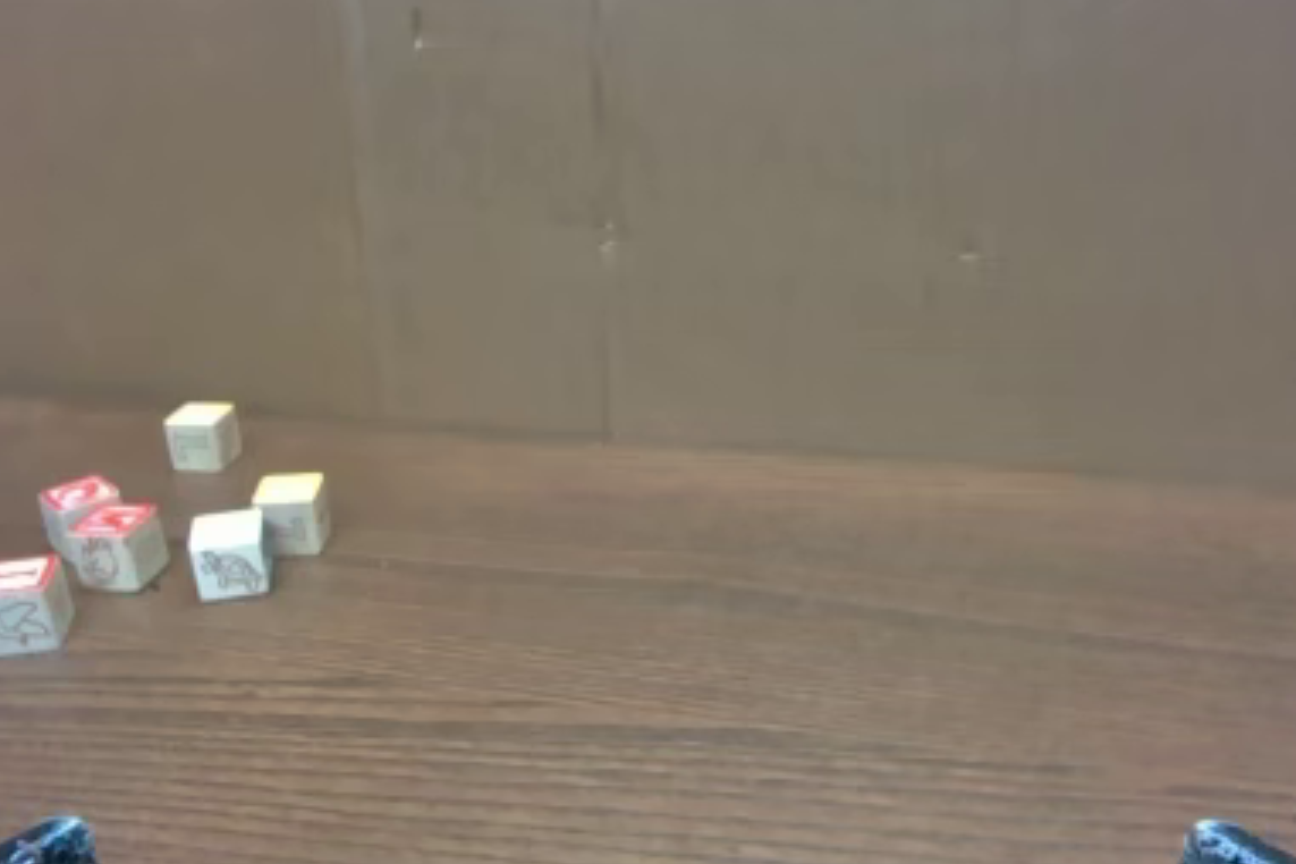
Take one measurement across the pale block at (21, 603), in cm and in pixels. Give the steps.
True span ≈ 3.7 cm
Edge pixels: (16, 563), (29, 650)
Span in the image = √((29 - 16)² + (650 - 563)²) = 88 px
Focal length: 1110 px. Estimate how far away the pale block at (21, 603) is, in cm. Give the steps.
Depth = focal length × true span / span in the image = 1110 × 3.7 / 88 = 46.7 cm
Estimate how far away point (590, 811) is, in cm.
36.9
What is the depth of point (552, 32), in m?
0.567
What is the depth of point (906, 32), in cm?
52.7
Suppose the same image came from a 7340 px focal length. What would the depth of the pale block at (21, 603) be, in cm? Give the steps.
Depth = focal length × true span / span in the image = 7340 × 3.7 / 88 = 308.6 cm
